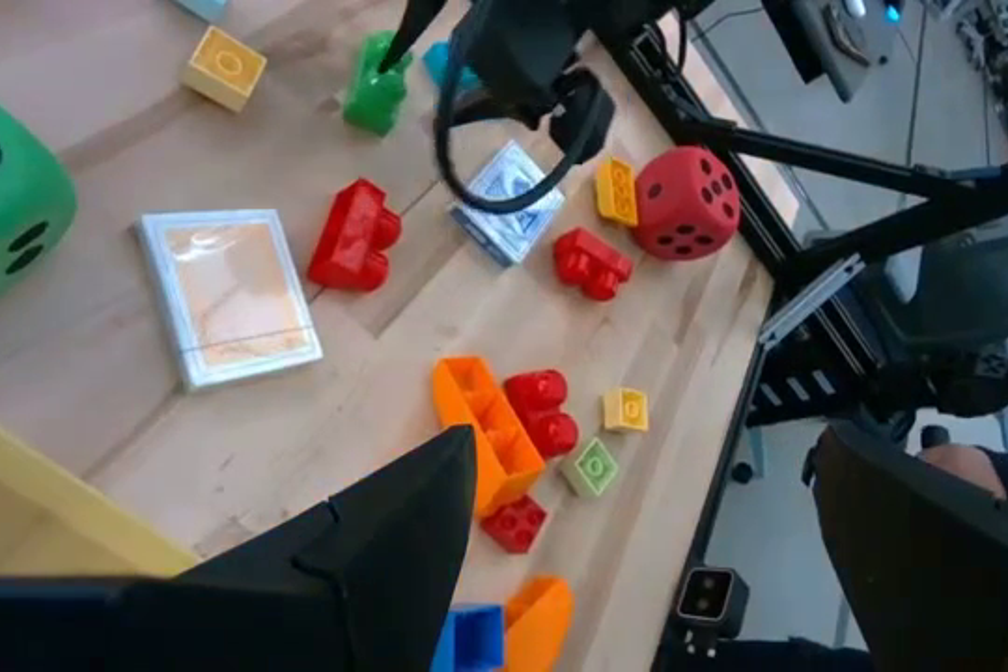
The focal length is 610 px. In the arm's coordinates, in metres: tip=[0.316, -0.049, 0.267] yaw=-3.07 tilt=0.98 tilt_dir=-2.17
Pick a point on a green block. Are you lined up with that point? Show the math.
Green block: pixel (374, 84)
Where the gripper would land, going straight down: (236, 524)
Gap right in the image ≈ 0.024 m
Gap up in the image ≈ 0.274 m
Image right, in the arm's axes = (cos(yaw), sin(yaw)) = (cos(-3.07), sin(-3.07)) = (-0.997, -0.072)
Image up, in the arm's axes = (-sin(yaw), cos(yaw)) = (0.072, -0.997)
Move = gap right · image right + gap up · image up = 0.024 · (-0.997, -0.072) + 0.274 · (0.072, -0.997) = (-0.004, -0.275) m
New position = tip + move = (0.316, -0.049) + (-0.004, -0.275) = (0.312, -0.324) m
Length of the move = √((-0.004)² + (-0.275)²) = 0.275 m
Lined up (within 0.02 m)? 0.275 ≥ 0.02, so no
